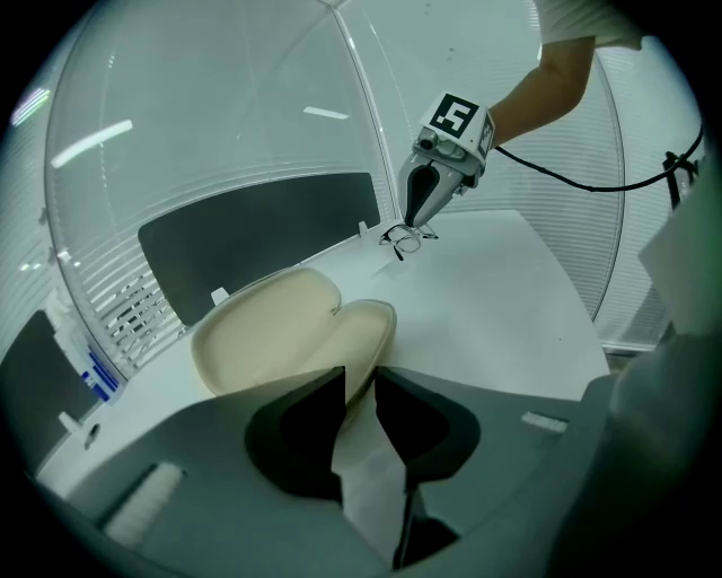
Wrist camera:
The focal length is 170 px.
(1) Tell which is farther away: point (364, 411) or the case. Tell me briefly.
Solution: I'd go with the case.
